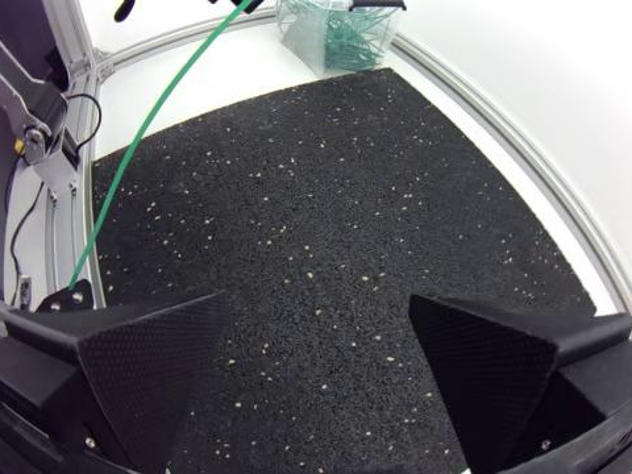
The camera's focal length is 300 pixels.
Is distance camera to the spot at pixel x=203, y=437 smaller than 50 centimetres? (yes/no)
yes
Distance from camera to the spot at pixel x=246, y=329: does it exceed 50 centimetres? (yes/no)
no
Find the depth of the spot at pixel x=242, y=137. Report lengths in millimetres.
408 millimetres
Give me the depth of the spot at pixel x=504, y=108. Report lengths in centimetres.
46.3 centimetres
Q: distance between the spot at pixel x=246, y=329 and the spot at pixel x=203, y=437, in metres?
0.126 metres
